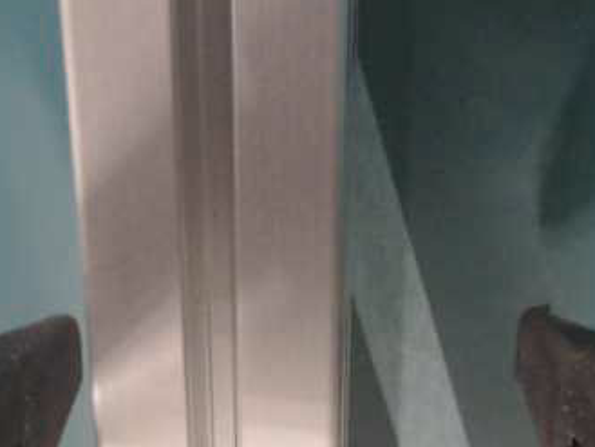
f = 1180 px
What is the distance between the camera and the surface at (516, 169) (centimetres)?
Approximately 18.0 cm.
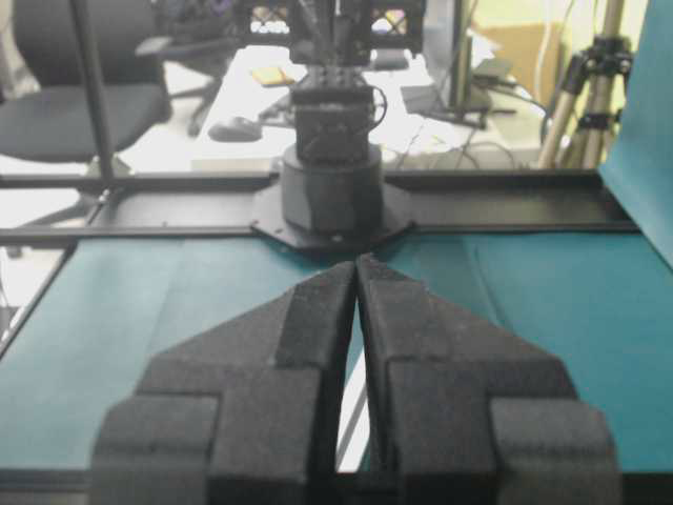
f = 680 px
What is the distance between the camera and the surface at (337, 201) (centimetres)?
Approximately 73.4 cm.
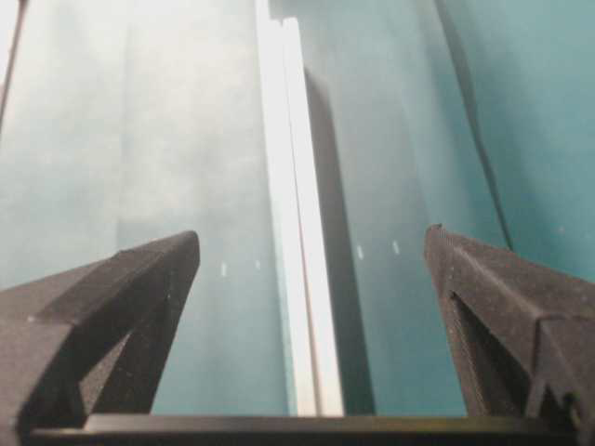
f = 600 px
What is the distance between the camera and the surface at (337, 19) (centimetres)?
Approximately 63.1 cm.
